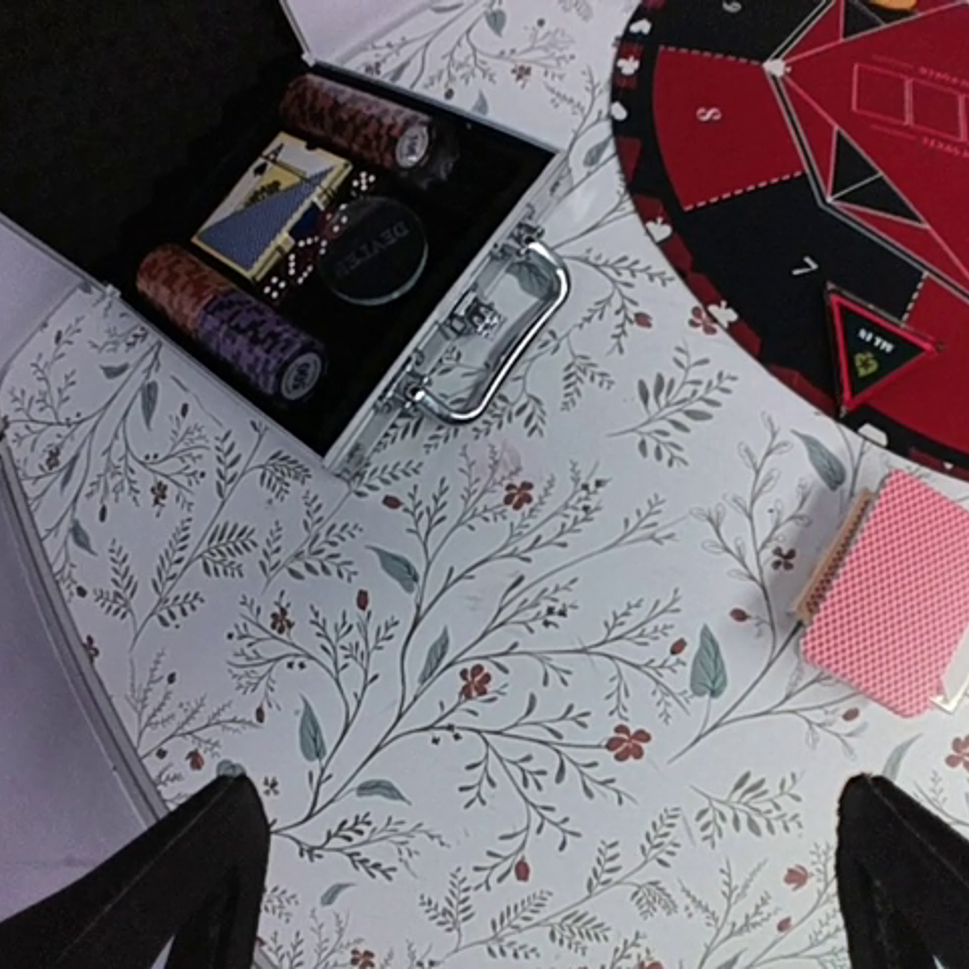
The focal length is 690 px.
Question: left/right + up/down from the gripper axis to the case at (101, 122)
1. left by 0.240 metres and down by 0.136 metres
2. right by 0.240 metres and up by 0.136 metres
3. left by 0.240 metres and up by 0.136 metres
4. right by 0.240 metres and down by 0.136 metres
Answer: 3

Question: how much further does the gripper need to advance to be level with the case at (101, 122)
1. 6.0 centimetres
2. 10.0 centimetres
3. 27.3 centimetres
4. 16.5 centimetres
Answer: 3

